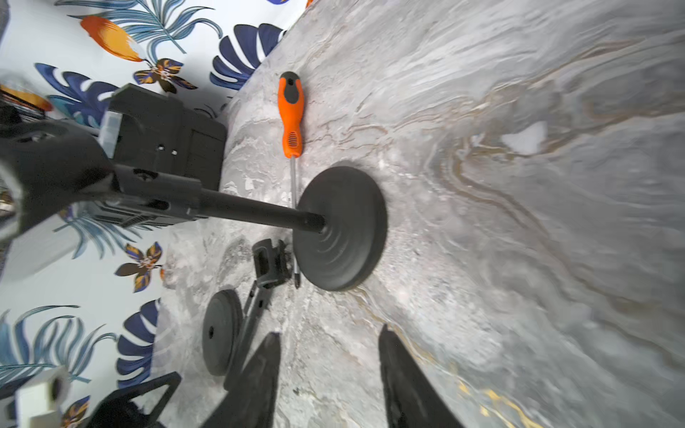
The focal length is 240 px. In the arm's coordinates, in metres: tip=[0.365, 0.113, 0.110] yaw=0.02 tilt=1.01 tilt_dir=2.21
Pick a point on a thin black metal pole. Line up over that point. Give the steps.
Thin black metal pole: pixel (222, 205)
Where the gripper would land: (432, 322)
Gap right in the picture: about -0.083 m
Gap up in the picture: about 0.069 m
Picture right, in the arm's axes = (cos(yaw), sin(yaw)) = (cos(0.02), sin(0.02)) = (1.000, 0.020)
Picture up, in the arm's axes = (-sin(yaw), cos(yaw)) = (-0.020, 1.000)
Move = gap right * picture right + gap up * picture up = -0.083 * (1.000, 0.020) + 0.069 * (-0.020, 1.000) = (-0.084, 0.067) m
Target = tip + move = (0.365, 0.113) + (-0.084, 0.067) = (0.281, 0.180) m
Length of the move = sqrt((-0.084)^2 + 0.067^2) = 0.107 m
Lined up before moving (within 0.02 m)? 0.107 >= 0.02, so no
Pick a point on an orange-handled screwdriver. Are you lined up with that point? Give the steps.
Orange-handled screwdriver: pixel (291, 95)
Where the gripper would land: (432, 322)
Gap right in the picture: about -0.140 m
Gap up in the picture: about 0.240 m
Picture right, in the arm's axes = (cos(yaw), sin(yaw)) = (cos(0.02), sin(0.02)) = (1.000, 0.020)
Picture up, in the arm's axes = (-sin(yaw), cos(yaw)) = (-0.020, 1.000)
Move = gap right * picture right + gap up * picture up = -0.140 * (1.000, 0.020) + 0.240 * (-0.020, 1.000) = (-0.145, 0.237) m
Target = tip + move = (0.365, 0.113) + (-0.145, 0.237) = (0.220, 0.350) m
Length of the move = sqrt((-0.145)^2 + 0.237^2) = 0.278 m
Lined up (within 0.02 m)? 0.278 >= 0.02, so no
